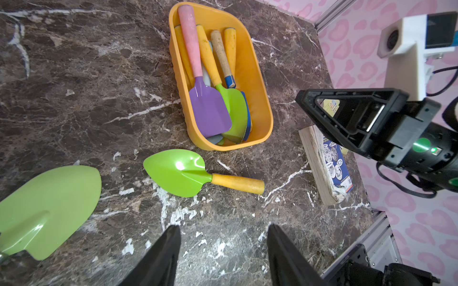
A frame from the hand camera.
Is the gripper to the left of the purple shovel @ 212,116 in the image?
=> No.
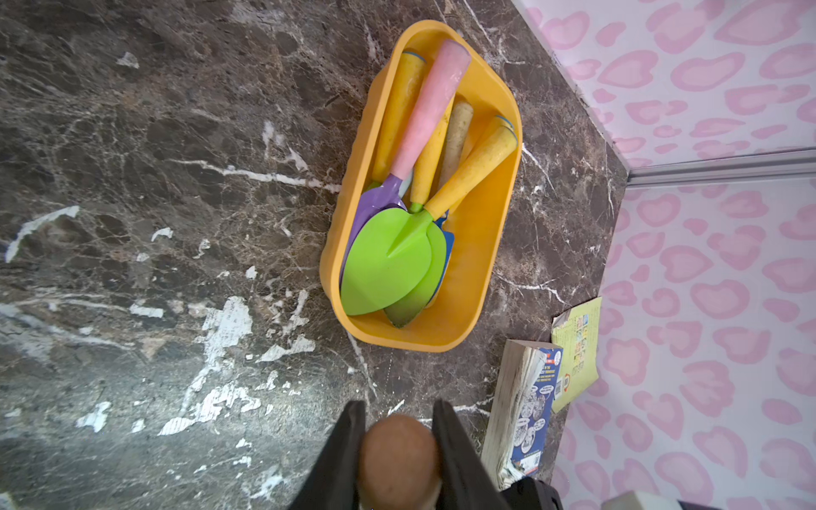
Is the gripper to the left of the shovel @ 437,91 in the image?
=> Yes.
